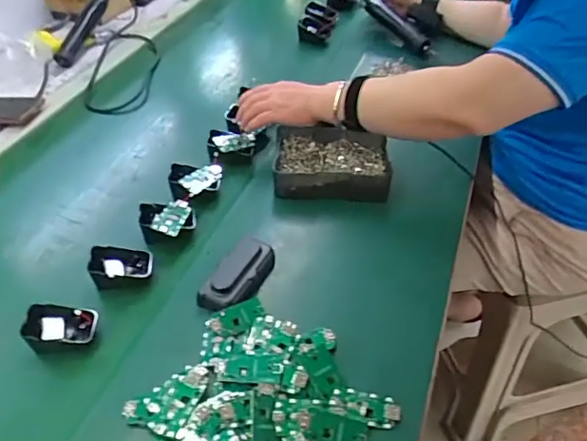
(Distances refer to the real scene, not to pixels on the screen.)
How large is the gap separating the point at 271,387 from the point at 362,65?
28.85 inches

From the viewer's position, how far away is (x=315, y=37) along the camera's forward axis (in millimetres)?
1142

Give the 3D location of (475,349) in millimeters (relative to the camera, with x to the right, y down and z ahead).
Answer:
(417, 295, 1209)

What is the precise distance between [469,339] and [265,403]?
0.841 m

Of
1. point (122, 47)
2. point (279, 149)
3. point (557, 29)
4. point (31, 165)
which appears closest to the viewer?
point (557, 29)

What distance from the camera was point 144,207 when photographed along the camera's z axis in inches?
26.96

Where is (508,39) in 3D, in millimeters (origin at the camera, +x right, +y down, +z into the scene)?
(273, -230, 670)

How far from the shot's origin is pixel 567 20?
0.653 meters

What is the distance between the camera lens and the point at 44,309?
1.842ft

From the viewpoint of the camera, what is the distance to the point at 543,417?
1.198m

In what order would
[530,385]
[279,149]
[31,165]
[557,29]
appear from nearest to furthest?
[557,29] → [279,149] → [31,165] → [530,385]

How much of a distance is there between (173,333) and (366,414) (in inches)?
9.32

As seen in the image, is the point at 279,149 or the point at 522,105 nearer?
the point at 522,105

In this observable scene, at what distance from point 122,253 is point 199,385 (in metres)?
0.211

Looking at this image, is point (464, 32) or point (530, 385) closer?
point (464, 32)

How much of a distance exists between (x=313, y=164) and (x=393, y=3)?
0.641m

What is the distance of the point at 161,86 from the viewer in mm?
1258

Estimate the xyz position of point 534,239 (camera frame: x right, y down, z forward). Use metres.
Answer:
(0.394, 0.030, 0.862)

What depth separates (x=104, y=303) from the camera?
1.998ft

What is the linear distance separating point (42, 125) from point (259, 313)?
55.9 centimetres

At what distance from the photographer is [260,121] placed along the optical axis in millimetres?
762

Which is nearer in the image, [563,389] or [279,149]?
[279,149]

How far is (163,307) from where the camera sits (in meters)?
0.617
